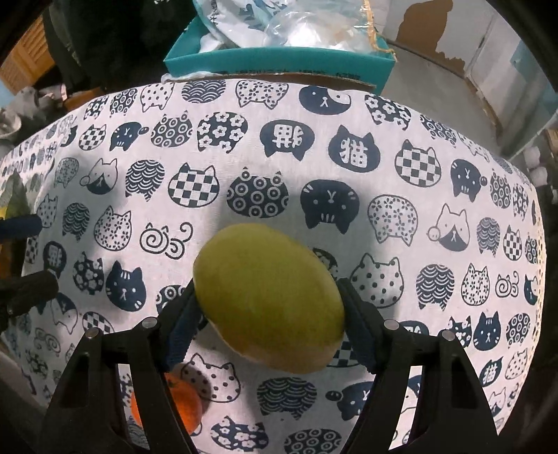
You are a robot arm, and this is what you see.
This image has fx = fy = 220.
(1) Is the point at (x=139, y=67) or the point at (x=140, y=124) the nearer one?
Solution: The point at (x=140, y=124).
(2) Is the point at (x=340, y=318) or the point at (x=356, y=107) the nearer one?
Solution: The point at (x=340, y=318).
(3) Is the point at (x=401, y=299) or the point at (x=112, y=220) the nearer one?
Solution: The point at (x=401, y=299).
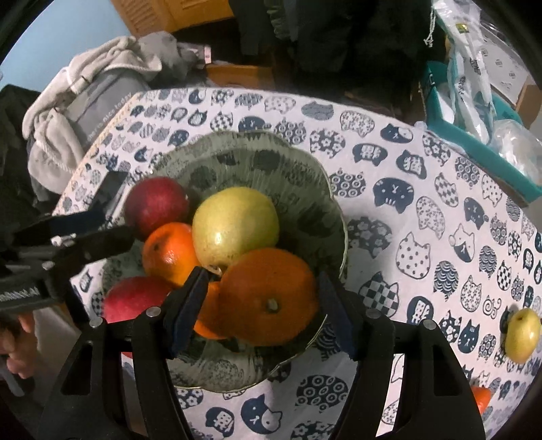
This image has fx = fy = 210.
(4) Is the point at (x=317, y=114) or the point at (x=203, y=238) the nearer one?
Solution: The point at (x=203, y=238).
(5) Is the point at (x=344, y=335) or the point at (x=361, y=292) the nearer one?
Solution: The point at (x=344, y=335).
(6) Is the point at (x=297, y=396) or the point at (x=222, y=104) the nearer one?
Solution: The point at (x=297, y=396).
